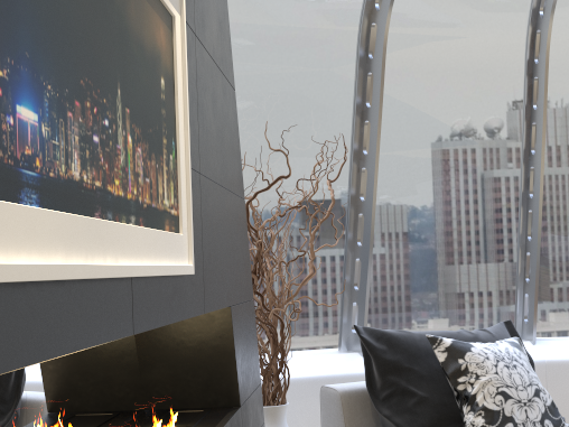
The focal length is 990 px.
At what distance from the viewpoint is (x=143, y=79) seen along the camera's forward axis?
2310 mm

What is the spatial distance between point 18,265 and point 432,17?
5188mm

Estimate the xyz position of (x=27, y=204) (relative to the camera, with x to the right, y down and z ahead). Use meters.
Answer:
(-0.37, -0.01, 1.47)

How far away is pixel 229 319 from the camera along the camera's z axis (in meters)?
3.72

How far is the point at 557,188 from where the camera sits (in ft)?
21.8

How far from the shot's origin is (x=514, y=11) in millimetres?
6328

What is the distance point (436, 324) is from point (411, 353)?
1.99 m

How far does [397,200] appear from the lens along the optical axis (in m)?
6.47

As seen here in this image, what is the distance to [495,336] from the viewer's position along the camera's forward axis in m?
5.11

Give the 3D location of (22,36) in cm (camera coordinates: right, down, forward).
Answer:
(-38, -26, 148)

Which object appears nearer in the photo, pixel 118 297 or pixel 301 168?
pixel 118 297

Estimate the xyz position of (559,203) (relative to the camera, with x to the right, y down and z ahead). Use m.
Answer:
(1.87, -0.07, 6.67)

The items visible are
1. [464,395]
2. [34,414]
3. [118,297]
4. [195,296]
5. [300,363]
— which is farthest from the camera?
[300,363]

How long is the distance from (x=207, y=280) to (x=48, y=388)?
0.65 meters

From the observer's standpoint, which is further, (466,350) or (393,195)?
(393,195)

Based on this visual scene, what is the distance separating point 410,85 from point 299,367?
6.27ft

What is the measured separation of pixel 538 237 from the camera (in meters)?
6.48

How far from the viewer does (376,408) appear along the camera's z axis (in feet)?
15.7

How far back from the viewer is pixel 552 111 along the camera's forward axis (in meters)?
6.54

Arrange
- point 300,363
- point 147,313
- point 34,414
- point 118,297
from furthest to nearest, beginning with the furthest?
point 300,363 → point 34,414 → point 147,313 → point 118,297

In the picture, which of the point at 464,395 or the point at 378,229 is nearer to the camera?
the point at 464,395

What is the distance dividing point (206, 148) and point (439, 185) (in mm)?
3498

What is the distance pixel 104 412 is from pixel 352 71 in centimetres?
344
